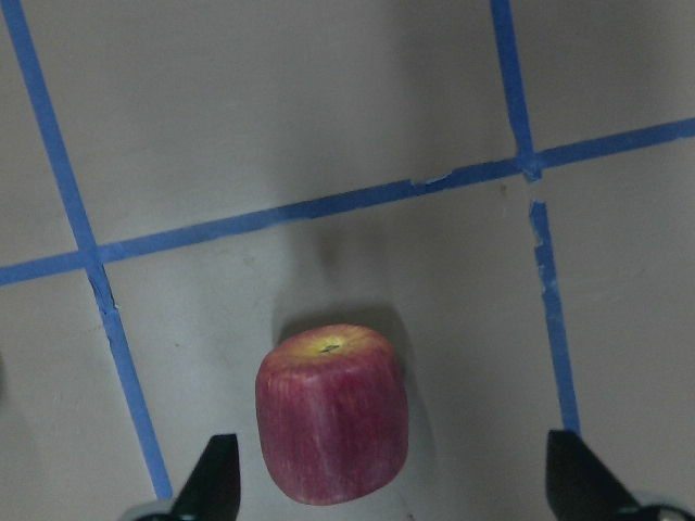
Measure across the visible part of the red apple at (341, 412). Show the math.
Real size ≈ 6.9 cm
Edge pixels: (259, 426), (406, 402)
Size in pixels = sqrt((406 - 259)^2 + (426 - 402)^2) = 149 px
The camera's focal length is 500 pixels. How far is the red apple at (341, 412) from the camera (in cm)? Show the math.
Distance = focal length * real size / size in pixels = 500 * 6.9 / 149 = 23.2 cm
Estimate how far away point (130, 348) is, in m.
0.27
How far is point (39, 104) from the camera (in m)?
0.25
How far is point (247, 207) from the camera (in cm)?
25.8
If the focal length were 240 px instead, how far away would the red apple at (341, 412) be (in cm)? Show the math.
Distance = focal length * real size / size in pixels = 240 * 6.9 / 149 = 11.1 cm
